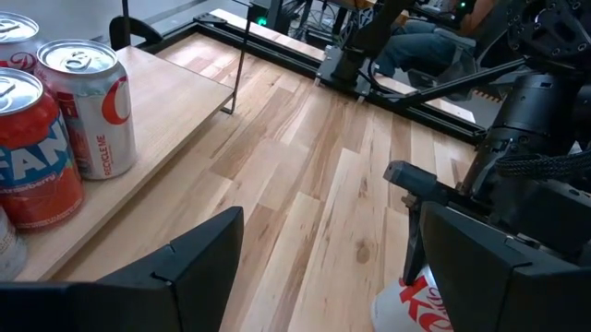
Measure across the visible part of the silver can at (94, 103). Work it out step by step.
Actual span ~ 12.8 cm
Edges: (65, 40), (125, 171)
Span in pixels = sqrt((125 - 65)**2 + (171 - 40)**2) = 144 px
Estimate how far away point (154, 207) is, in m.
0.35
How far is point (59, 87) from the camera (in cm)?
22.7
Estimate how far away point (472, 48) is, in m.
1.76
